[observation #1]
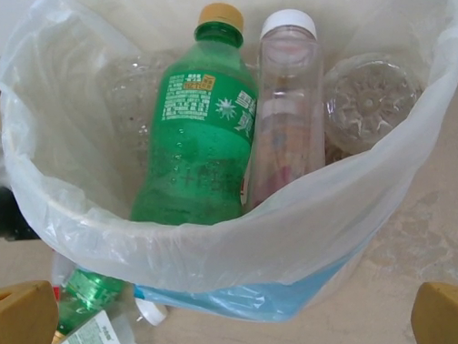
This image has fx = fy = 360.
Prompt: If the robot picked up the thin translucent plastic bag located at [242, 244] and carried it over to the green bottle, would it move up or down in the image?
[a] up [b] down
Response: [a] up

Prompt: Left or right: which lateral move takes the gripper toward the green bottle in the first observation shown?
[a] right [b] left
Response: [b] left

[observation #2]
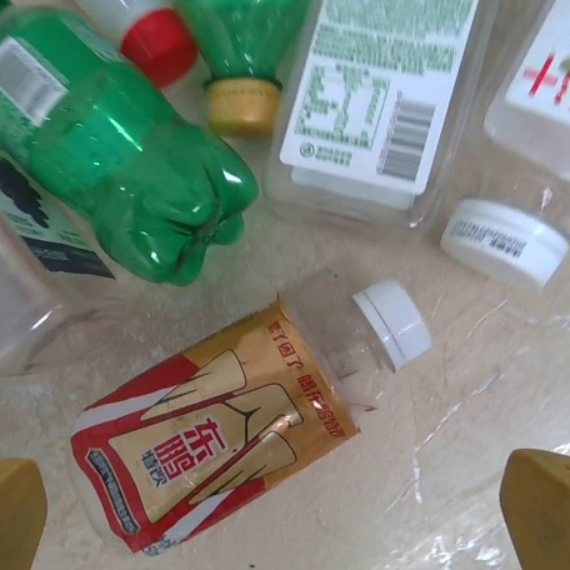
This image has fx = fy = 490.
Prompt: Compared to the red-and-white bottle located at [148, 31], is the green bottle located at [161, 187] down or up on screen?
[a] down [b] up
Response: [a] down

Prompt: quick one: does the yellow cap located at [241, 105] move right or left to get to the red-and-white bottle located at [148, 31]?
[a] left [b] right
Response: [a] left

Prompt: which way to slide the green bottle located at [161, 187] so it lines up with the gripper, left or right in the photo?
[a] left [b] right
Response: [b] right

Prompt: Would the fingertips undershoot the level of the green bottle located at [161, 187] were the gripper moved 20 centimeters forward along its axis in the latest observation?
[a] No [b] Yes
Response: [a] No

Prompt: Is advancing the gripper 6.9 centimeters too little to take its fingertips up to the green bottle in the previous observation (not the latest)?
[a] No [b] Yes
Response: [b] Yes

